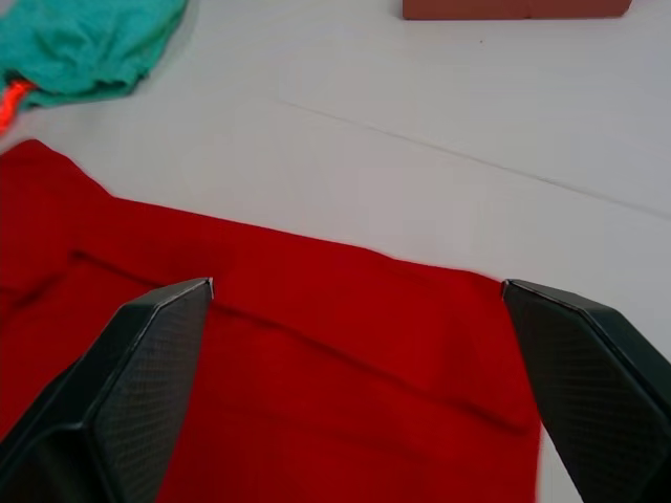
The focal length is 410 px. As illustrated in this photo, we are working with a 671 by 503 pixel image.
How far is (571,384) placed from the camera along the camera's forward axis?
0.074 meters

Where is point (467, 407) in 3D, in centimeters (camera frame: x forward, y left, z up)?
(17.0, -5.3, -6.5)

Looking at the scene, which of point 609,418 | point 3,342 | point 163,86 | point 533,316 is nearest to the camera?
point 609,418

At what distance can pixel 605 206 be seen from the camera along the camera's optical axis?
0.845 ft

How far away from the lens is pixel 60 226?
29.0 cm

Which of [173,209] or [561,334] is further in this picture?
[173,209]

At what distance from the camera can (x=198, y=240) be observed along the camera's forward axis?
0.267 metres

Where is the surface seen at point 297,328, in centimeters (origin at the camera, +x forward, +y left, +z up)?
(21.9, 2.1, -4.2)

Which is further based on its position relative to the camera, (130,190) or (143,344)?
(130,190)

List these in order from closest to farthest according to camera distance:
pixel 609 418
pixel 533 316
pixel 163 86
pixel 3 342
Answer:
pixel 609 418
pixel 533 316
pixel 3 342
pixel 163 86

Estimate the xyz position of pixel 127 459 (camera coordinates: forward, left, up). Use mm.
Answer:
(61, 31, -31)

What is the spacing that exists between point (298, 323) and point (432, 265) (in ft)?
0.274

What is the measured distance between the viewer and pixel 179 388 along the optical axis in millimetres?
80

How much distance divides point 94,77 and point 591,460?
0.508m

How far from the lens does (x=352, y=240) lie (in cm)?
25.9

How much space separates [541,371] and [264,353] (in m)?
0.150

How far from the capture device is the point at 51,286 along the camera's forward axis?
25.8 cm

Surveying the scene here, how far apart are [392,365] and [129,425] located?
0.485 ft

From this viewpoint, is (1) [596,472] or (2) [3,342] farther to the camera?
(2) [3,342]

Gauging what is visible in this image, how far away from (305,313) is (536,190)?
0.174 meters

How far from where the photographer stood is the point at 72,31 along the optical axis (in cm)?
43.8

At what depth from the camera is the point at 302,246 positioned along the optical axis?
25.9cm

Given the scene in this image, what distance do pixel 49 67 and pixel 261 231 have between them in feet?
1.185
